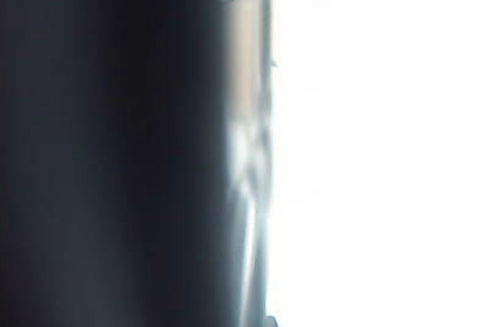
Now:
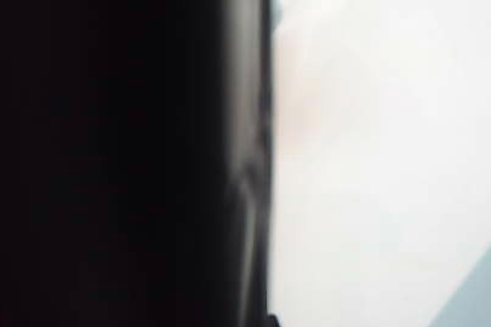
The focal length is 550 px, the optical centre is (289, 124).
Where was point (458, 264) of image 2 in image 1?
out of view
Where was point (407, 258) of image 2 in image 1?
out of view
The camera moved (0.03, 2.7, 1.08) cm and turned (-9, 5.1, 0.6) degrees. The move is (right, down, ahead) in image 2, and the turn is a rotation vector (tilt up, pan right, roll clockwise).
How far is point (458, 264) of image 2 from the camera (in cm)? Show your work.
In image 1: out of view, so can't triangulate
Depth by eye ≈ 20.2 cm
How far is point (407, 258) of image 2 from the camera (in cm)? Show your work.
In image 1: out of view, so can't triangulate
Depth by eye ≈ 22.1 cm
